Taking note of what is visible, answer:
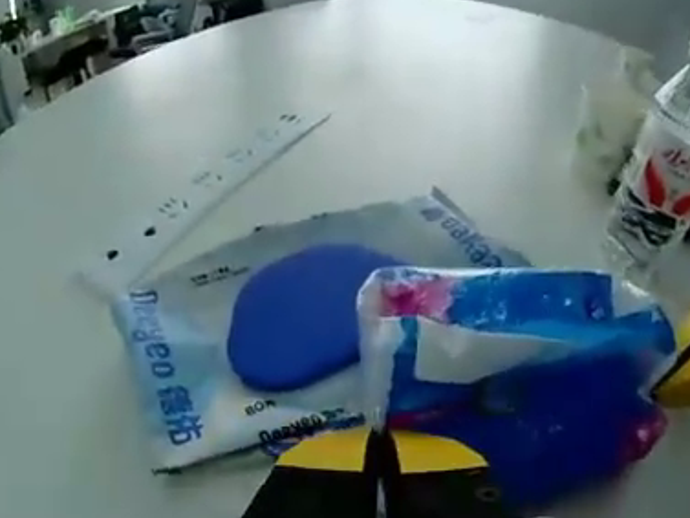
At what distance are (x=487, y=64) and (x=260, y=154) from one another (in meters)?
0.351

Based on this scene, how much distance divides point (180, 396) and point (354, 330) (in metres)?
0.094

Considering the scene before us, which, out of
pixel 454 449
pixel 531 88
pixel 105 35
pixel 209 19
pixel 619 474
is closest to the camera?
pixel 454 449

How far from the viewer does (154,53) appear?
2.221 ft

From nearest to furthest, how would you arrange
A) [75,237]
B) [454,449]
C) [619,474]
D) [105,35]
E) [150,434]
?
[454,449] → [619,474] → [150,434] → [75,237] → [105,35]

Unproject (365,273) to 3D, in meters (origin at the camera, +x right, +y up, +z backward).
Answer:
(0.010, -0.008, -0.205)

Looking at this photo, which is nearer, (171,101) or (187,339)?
(187,339)

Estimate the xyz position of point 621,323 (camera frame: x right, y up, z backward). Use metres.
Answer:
(0.101, -0.025, -0.116)

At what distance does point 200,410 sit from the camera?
0.168 metres

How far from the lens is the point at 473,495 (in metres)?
0.072

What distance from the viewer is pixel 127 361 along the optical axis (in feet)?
0.655

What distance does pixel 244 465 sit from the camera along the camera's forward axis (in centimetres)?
15.8

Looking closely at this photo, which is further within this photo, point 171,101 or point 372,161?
point 171,101

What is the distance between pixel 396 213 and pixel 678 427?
0.697ft

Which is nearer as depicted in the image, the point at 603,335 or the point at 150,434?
the point at 603,335

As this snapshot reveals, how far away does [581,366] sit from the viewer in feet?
0.358

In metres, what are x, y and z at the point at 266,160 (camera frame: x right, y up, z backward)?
(-0.069, 0.083, -0.323)

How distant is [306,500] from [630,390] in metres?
0.120

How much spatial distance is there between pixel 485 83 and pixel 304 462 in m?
0.456

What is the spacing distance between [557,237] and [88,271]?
343mm

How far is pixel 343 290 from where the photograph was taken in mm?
199

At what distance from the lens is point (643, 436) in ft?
0.358

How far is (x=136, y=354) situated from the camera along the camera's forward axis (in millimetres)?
188
